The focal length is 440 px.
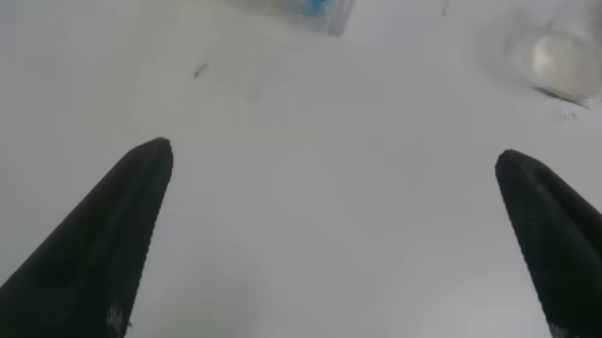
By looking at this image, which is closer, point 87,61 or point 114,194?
point 114,194

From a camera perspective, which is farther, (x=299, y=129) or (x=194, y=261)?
(x=299, y=129)

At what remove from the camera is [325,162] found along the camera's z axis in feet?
1.14

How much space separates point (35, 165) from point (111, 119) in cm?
6.7

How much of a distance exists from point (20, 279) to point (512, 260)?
0.33 meters

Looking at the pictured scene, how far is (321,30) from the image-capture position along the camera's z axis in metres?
0.39

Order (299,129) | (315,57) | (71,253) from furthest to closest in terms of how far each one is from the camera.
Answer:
(315,57), (299,129), (71,253)

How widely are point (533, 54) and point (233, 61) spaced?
0.871 ft

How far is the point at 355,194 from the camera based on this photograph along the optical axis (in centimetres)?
33.7

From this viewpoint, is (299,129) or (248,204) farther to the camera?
(299,129)

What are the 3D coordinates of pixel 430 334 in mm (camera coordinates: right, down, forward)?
(90, 114, 301)

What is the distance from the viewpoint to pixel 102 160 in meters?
0.34

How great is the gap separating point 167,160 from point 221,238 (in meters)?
0.21

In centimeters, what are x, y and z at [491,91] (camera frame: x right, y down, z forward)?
(16.3, -6.6, 37.7)

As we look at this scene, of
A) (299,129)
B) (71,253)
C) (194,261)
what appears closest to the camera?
(71,253)

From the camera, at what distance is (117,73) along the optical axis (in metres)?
0.37

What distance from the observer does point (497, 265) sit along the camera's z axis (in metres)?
0.32

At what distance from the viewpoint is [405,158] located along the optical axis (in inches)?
13.77

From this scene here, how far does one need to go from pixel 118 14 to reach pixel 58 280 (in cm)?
37.6

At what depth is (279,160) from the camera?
1.133 feet

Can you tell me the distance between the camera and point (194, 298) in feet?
1.00

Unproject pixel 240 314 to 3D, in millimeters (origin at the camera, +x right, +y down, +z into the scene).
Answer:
(-42, 101, 301)
